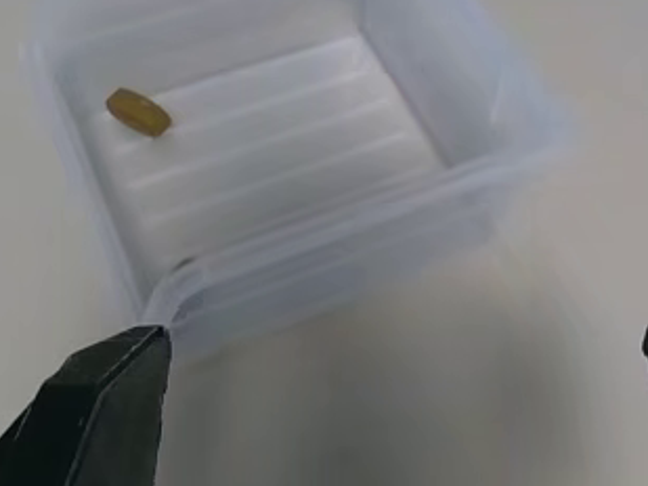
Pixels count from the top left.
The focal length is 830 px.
closer to camera (the box at 294,120 vs the point at 468,315):
The point at 468,315.
the point at 269,311 camera distance:
21.0 centimeters.
distance camera to the point at 477,361:
20.3 centimeters.
